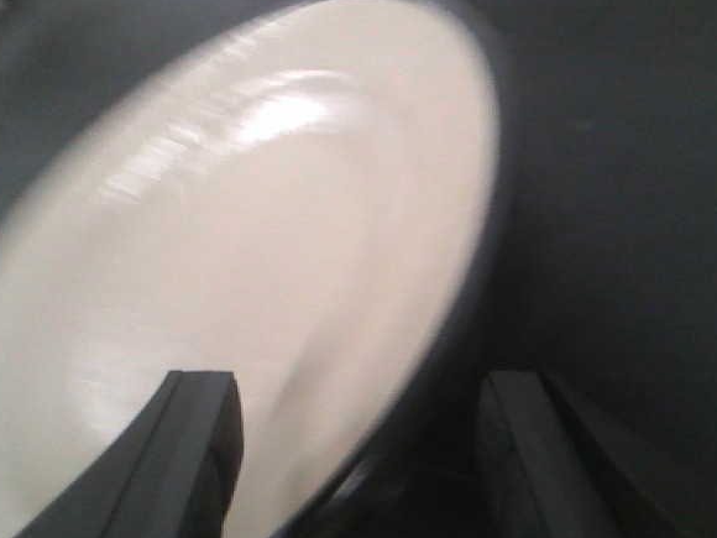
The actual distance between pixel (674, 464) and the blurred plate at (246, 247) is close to 17.3cm.
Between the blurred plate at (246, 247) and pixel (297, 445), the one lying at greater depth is the blurred plate at (246, 247).
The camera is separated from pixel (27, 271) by 26.6cm.
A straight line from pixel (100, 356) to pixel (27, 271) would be 6.0cm long.
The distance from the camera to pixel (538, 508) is 7.9cm.
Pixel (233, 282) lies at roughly 22.3cm from the camera.
